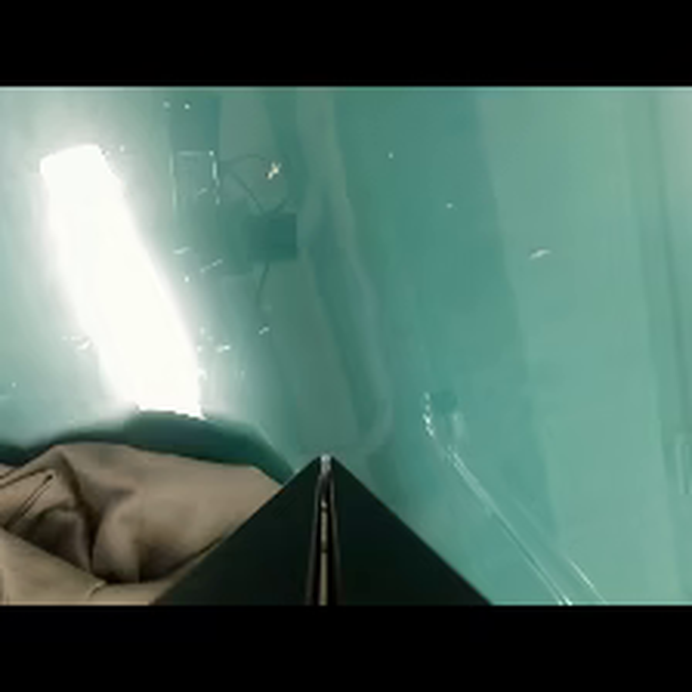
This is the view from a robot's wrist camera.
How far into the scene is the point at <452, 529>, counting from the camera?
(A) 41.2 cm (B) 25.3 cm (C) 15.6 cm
A

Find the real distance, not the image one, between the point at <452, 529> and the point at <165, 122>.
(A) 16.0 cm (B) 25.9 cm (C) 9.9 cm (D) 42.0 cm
B

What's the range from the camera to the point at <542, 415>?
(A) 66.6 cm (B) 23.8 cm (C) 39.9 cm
C

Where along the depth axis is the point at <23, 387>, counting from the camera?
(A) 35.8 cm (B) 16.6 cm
A

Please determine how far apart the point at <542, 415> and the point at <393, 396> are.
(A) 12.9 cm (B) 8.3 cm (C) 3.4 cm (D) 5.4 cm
B

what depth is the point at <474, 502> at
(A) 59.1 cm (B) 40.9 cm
B

